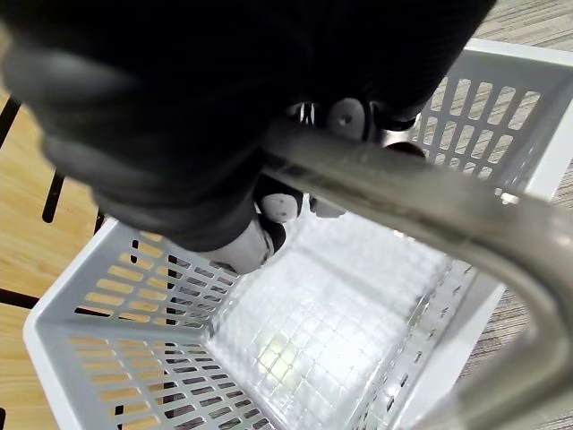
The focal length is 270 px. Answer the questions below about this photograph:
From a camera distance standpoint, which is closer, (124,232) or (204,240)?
(204,240)

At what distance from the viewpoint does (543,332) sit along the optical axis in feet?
0.148

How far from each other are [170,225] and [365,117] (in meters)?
0.060

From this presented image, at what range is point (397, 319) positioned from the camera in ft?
0.963

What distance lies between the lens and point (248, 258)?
0.313ft

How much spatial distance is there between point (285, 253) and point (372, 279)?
0.372 feet

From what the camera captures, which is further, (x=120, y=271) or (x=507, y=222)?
(x=120, y=271)

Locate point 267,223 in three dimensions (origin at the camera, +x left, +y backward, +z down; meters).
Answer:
(0.005, -0.105, -0.001)

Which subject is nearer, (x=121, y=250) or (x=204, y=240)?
(x=204, y=240)

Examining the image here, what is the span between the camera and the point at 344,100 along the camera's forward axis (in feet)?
0.231

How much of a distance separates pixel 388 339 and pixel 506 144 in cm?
21.6

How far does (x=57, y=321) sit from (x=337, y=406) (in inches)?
11.04

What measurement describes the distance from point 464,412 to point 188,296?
28.5 centimetres

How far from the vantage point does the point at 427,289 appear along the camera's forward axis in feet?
0.954

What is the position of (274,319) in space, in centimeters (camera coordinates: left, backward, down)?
(0.7, -33.5, 11.8)

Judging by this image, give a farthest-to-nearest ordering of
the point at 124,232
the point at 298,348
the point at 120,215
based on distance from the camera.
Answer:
the point at 298,348 > the point at 124,232 > the point at 120,215

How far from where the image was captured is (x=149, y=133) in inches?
1.84

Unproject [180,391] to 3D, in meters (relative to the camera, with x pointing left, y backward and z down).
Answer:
(0.095, -0.254, 0.157)

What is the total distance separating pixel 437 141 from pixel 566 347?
24.7 centimetres

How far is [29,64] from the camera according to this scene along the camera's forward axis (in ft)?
0.132

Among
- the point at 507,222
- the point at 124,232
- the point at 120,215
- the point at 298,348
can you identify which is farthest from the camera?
the point at 298,348

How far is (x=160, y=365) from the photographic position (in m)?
0.266

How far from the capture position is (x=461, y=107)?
0.226 meters
